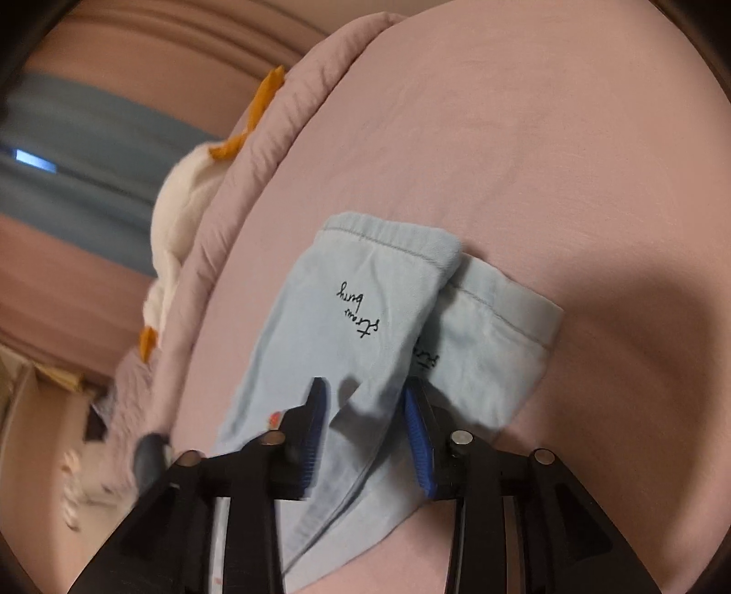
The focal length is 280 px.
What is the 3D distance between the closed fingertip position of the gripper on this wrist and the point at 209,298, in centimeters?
48.9

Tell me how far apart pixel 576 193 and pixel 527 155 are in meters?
0.030

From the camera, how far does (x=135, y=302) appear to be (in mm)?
1094

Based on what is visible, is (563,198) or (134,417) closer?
(563,198)

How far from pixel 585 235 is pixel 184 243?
740 millimetres

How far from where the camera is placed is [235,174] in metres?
0.411

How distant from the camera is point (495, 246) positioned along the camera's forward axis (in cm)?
9.6

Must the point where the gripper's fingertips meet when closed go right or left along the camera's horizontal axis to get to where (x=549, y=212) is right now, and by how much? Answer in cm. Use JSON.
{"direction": "right", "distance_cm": 6.5}

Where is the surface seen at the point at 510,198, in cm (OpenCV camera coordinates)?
(5.7, -4.5, 9.4)

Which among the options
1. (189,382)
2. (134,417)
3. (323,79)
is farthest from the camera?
(134,417)

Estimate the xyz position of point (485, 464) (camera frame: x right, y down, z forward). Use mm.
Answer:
(31, 39, 61)

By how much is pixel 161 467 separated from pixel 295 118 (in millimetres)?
808

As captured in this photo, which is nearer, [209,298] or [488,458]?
[488,458]

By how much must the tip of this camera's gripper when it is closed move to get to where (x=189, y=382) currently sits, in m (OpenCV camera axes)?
(-0.361, 0.105, 0.359)

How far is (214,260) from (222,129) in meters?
0.910

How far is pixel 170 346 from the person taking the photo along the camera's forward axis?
0.506 meters

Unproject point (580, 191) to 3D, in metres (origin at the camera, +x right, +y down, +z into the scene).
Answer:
(0.076, -0.044, 0.072)

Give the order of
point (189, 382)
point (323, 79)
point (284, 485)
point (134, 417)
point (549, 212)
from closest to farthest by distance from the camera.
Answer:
point (284, 485) → point (549, 212) → point (323, 79) → point (189, 382) → point (134, 417)

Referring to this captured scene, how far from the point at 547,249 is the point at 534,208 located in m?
0.018

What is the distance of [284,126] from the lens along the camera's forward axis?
0.387 metres

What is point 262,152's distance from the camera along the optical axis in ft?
1.310

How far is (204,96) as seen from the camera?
80.7 centimetres

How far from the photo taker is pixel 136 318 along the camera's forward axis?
3.701 feet

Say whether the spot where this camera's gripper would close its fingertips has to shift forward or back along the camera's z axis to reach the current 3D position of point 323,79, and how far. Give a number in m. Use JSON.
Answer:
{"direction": "forward", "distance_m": 0.229}

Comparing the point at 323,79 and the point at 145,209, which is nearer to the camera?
the point at 323,79

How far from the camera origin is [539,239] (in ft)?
0.272

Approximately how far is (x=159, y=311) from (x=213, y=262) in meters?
0.402
